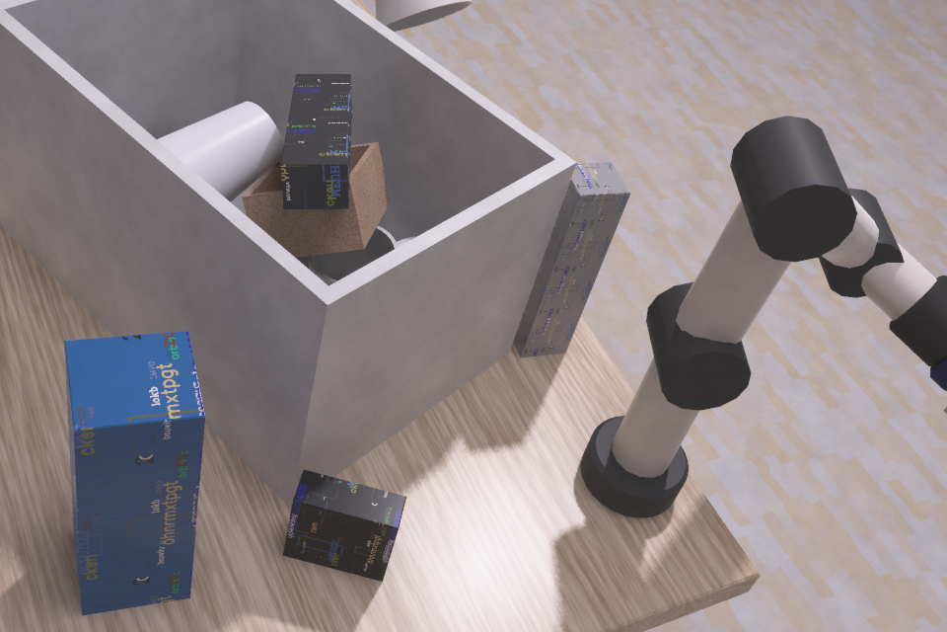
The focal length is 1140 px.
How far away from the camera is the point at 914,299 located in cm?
94.7

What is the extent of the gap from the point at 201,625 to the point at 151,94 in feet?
1.597

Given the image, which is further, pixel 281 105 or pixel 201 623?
pixel 281 105

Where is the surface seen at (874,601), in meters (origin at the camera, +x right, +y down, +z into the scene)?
(0.688, 0.490, 1.956)

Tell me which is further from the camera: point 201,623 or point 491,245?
point 491,245

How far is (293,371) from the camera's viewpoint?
77.4 centimetres

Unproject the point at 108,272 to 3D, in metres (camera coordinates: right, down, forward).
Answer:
(-0.287, -0.035, 0.897)

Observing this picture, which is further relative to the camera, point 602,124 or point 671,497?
point 602,124

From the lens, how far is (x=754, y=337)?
2.366 m

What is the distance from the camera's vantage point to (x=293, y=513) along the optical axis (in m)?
0.794

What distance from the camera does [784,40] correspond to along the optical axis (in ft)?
10.812

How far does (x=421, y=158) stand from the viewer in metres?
0.972

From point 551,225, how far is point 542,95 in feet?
6.461

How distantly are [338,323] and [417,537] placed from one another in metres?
0.215

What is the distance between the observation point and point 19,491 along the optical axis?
0.823 metres

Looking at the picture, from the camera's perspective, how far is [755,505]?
2.049 metres

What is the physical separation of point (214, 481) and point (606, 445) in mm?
311

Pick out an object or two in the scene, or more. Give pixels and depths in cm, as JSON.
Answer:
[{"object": "box", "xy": [572, 259], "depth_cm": 94.6}]
